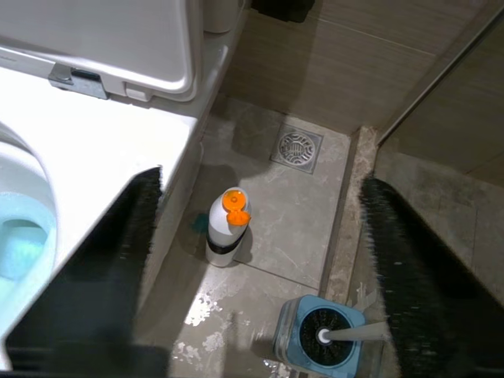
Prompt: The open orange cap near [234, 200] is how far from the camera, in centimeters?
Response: Somewhere near 47.4 cm.

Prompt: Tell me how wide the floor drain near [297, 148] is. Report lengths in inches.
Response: I'd estimate 3.9 in.

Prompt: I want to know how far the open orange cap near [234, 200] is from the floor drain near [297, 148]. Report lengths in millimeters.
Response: My estimate is 390 mm.

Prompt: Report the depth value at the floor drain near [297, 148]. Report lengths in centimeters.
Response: The camera is 81.5 cm from the floor drain near [297, 148].

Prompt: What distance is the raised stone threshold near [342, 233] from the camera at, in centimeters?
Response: The raised stone threshold near [342, 233] sits about 70.2 cm away.

